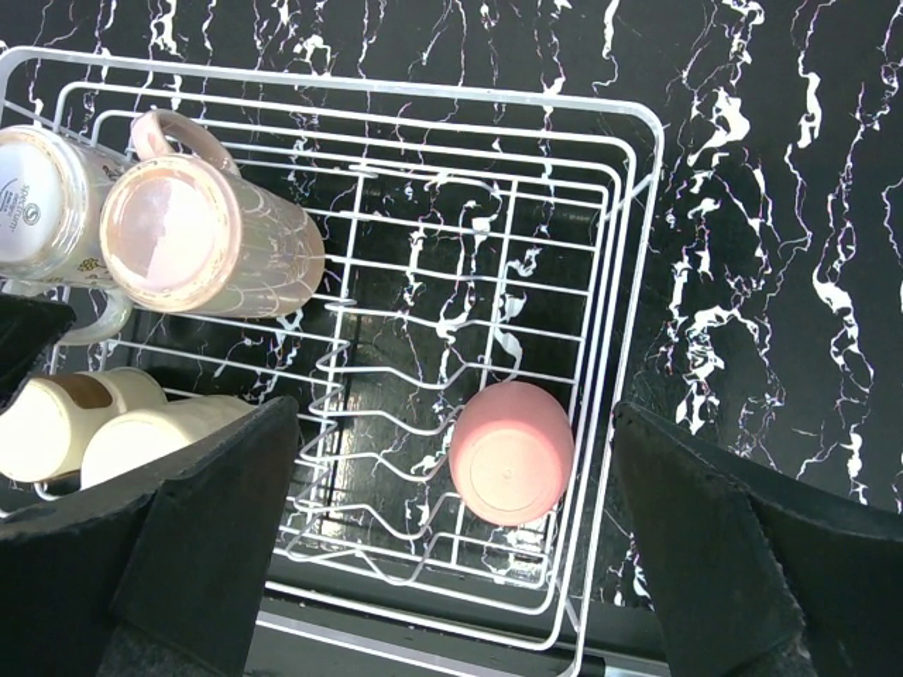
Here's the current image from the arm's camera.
Q1. To end up at the handle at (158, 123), should the pink cup be nudged left or right?
A1. Left.

Q2. If you start at the pink cup and move toward the dish rack at (484, 215) in the picture, do you go down or up?
A2. Up.

Q3. Horizontally, relative to the dish rack at (484, 215), is the handle left or right in the picture?
A3. Left.

Q4. Direction in the image for moving the handle to the pink cup? Answer up or down.
A4. Down.

